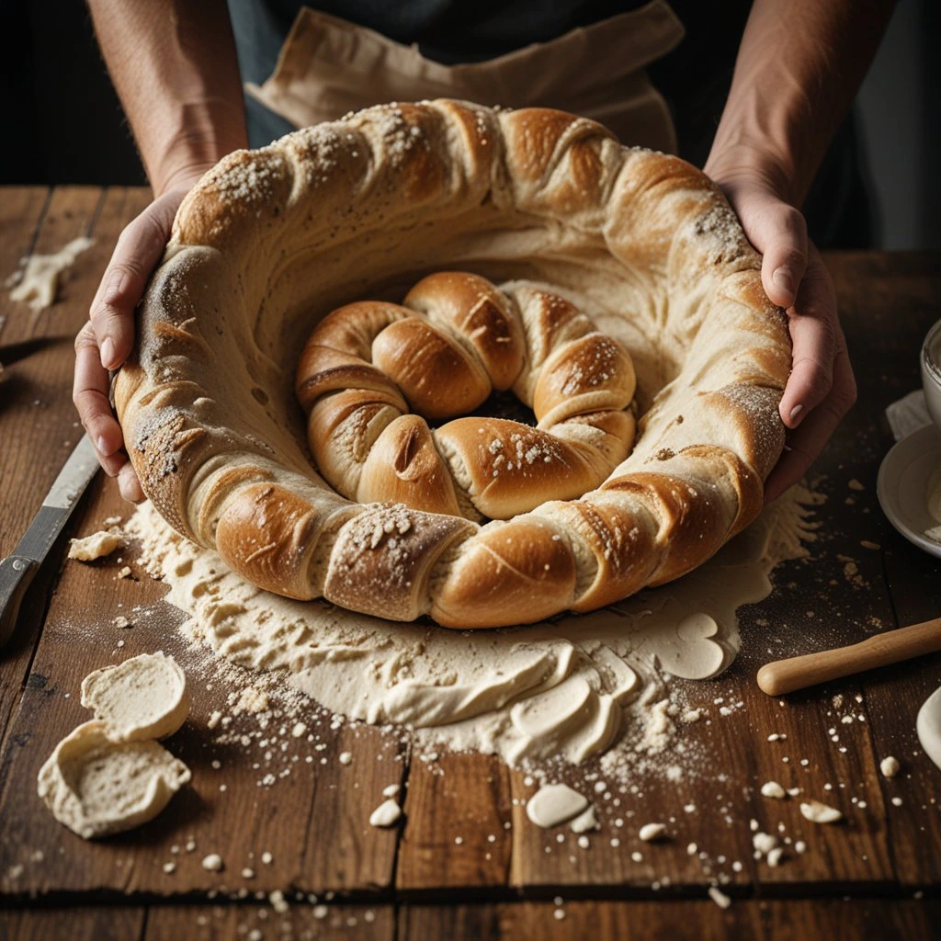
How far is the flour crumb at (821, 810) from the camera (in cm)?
83.7
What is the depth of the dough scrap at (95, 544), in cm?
96.9
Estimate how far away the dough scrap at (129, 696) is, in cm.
87.2
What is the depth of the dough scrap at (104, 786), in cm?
83.7
